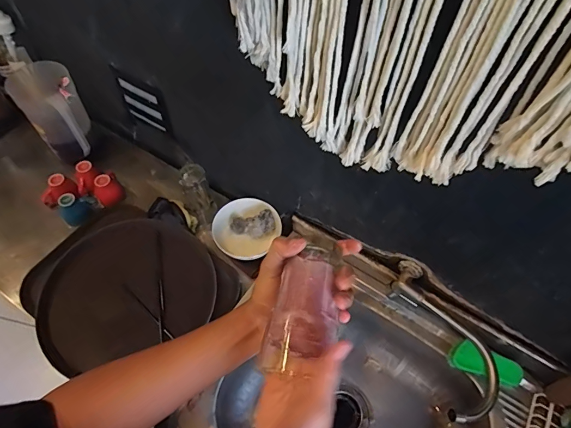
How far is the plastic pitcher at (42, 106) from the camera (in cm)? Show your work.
Edge pixels: (22, 66), (89, 153)
True size ≈ 26.1 cm
Apparent size = √((89 - 22)² + (153 - 66)²) = 110 px
Focal length ≈ 380 px
Distance from the camera = focal length × true size / apparent size = 380 × 26.1 / 110 = 90.2 cm
